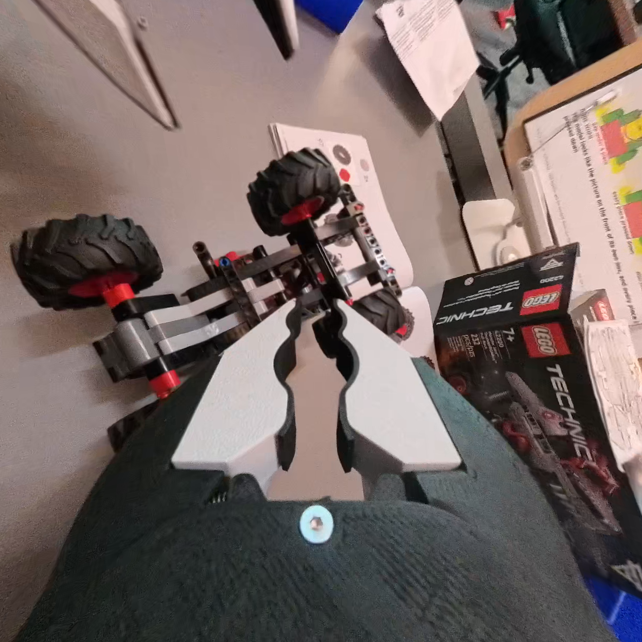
Please report the distance between the lens and the surface at column 107, row 197. 8.3 in
Compared with the surface at column 628, row 369, is the surface at column 213, row 430 farther from the camera? Nope
depth from camera for the open instruction booklet located at column 344, row 154 13.2 in
Which one's further back, the surface at column 238, row 75 or the surface at column 169, row 208? The surface at column 238, row 75
